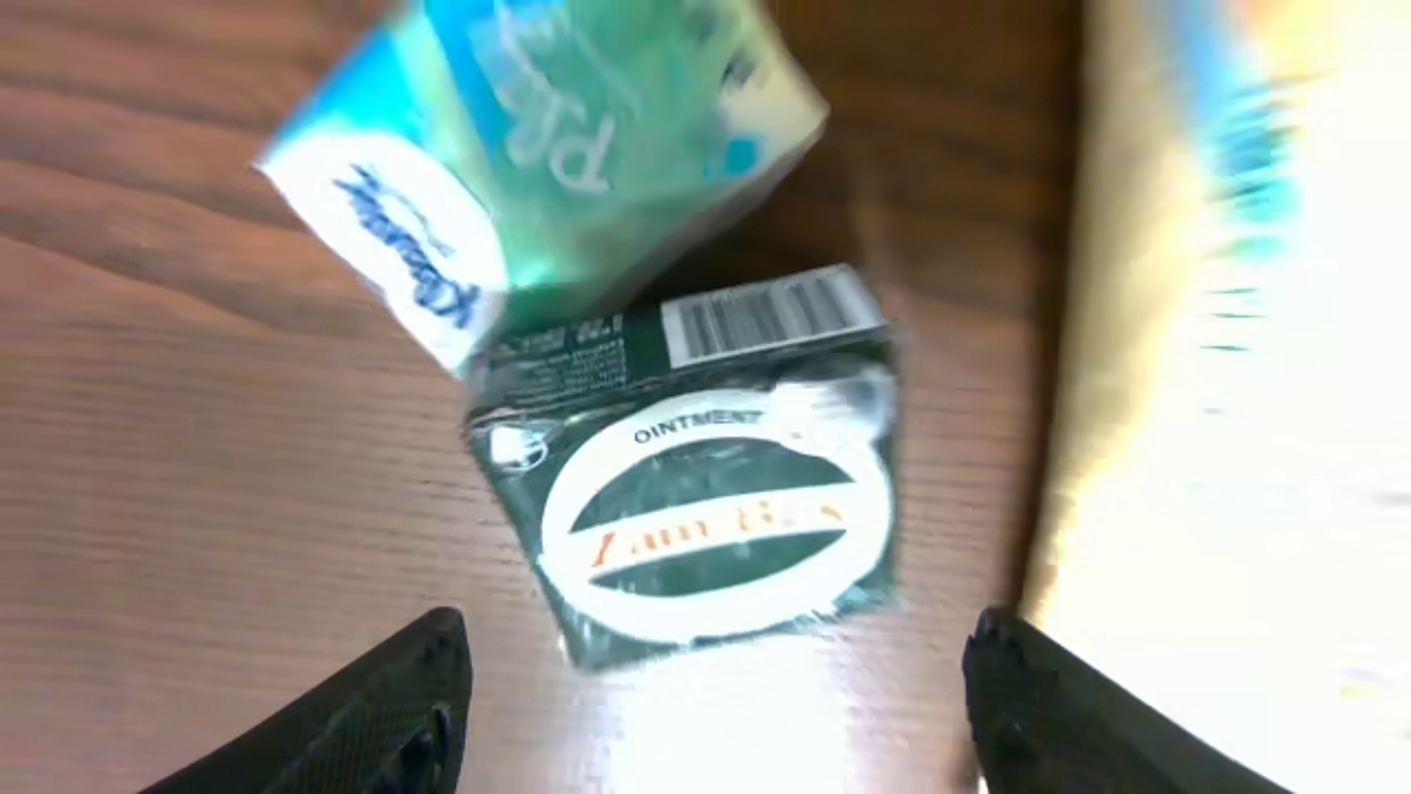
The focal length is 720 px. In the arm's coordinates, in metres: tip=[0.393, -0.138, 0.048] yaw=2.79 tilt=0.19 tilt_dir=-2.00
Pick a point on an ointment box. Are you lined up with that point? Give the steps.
Ointment box: at (695, 497)
Going straight down, the gripper lands at: (703, 540)
Offset right in the image: about -0.002 m
Offset up in the image: about 0.008 m
Image right, in the arm's axes = (cos(yaw), sin(yaw)) = (cos(2.79), sin(2.79)) = (-0.939, 0.344)
Image up, in the arm's axes = (-sin(yaw), cos(yaw)) = (-0.344, -0.939)
Move = offset right * image right + offset up * image up = -0.002 * (-0.939, 0.344) + 0.008 * (-0.344, -0.939) = (-0.001, -0.008) m
Goal = tip + move = (0.393, -0.138) + (-0.001, -0.008) = (0.392, -0.146) m
Length of the move = sqrt((-0.001)^2 + (-0.008)^2) = 0.008 m
Lined up (within 0.02 m)? 0.008 < 0.02, so yes
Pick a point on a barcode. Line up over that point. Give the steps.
Barcode: at (759, 325)
Going straight down, the gripper lands at: (703, 540)
Offset right in the image: about 0.008 m
Offset up in the image: about 0.038 m
Image right, in the arm's axes = (cos(yaw), sin(yaw)) = (cos(2.79), sin(2.79)) = (-0.939, 0.344)
Image up, in the arm's axes = (-sin(yaw), cos(yaw)) = (-0.344, -0.939)
Move = offset right * image right + offset up * image up = 0.008 * (-0.939, 0.344) + 0.038 * (-0.344, -0.939) = (-0.021, -0.033) m
Goal = tip + move = (0.393, -0.138) + (-0.021, -0.033) = (0.372, -0.171) m
Length of the move = sqrt((-0.021)^2 + (-0.033)^2) = 0.039 m
Lined up already (within 0.02 m)? 0.039 >= 0.02, so no
